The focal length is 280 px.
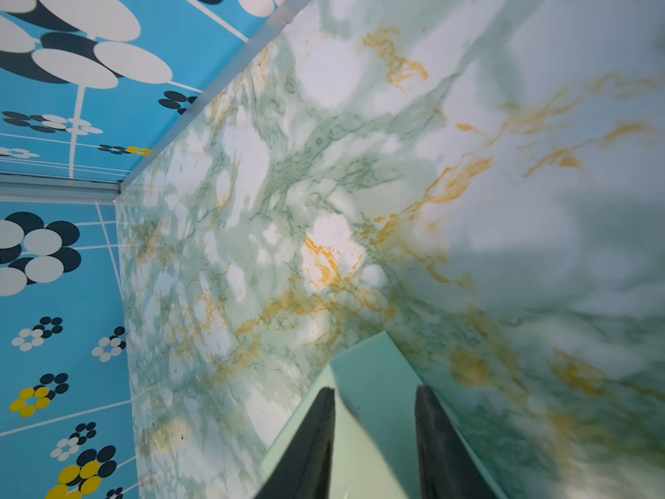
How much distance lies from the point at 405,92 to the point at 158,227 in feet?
1.209

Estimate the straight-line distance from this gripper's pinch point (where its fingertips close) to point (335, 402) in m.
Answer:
0.011

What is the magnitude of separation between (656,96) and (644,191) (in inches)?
0.88

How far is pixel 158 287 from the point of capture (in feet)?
1.307

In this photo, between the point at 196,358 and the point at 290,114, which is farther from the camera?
the point at 196,358

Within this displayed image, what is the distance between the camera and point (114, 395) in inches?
25.42

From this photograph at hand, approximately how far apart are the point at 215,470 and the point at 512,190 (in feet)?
1.117

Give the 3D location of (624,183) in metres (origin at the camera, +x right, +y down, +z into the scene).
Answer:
(0.079, -0.017, 0.065)

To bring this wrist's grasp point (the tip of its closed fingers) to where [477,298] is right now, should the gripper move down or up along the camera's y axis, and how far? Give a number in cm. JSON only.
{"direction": "up", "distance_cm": 3.3}

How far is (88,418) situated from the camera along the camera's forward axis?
62.3cm

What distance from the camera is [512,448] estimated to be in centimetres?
9.0

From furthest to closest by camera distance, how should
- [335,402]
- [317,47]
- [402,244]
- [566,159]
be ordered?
1. [317,47]
2. [402,244]
3. [335,402]
4. [566,159]

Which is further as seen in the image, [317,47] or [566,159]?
[317,47]

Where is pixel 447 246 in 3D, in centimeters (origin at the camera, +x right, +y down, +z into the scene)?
(4.5, -0.1, 10.3)

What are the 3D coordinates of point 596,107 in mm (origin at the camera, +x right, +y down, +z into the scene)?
(74, -37, 69)

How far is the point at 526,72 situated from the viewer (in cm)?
8.1

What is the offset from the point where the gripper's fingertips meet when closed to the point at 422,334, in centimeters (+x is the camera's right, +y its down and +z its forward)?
(2.5, -1.6, 1.8)

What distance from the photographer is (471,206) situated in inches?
3.75

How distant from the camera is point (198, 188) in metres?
0.280

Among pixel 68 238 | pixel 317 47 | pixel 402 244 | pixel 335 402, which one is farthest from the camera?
pixel 68 238

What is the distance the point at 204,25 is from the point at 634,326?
0.973 feet

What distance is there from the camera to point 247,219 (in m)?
0.214

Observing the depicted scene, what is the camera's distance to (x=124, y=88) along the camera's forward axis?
0.310m

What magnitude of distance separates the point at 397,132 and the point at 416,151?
0.013 m

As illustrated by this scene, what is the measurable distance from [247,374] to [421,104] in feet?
0.696

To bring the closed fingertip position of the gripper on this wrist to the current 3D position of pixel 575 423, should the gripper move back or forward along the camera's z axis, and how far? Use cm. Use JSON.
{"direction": "back", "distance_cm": 1.9}
